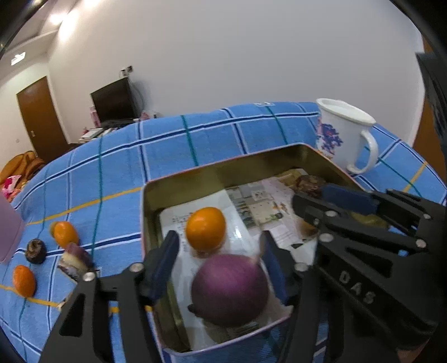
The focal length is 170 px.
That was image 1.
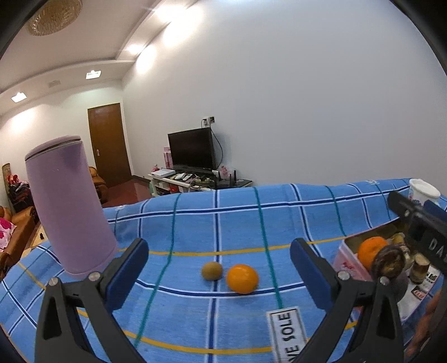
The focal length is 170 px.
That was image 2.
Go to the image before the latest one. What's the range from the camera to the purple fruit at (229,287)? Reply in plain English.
It's roughly 8.3 centimetres from the lens.

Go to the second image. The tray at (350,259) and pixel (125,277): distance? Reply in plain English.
Looks like 22.5 centimetres.

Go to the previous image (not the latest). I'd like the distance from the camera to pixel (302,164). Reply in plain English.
Estimated at 21.1 centimetres.

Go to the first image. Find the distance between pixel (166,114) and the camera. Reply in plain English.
The depth is 142.0 centimetres.

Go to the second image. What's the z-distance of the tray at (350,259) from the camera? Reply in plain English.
Approximately 14.9 centimetres.

